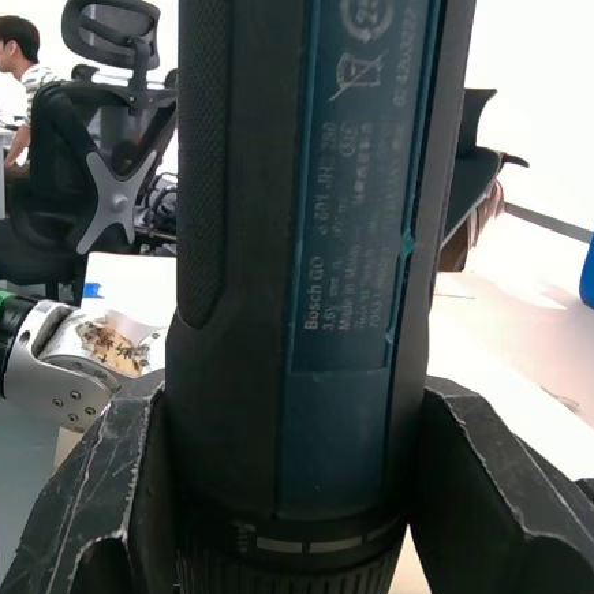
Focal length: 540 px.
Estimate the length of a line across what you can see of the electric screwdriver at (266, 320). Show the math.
Actual size: about 3.2 cm
Edges: (175, 317), (428, 328)
Apparent size = sqrt((428 - 175)^2 + (328 - 317)^2) = 253 px
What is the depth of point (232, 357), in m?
0.06
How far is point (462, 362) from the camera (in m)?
0.49
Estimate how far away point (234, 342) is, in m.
0.06
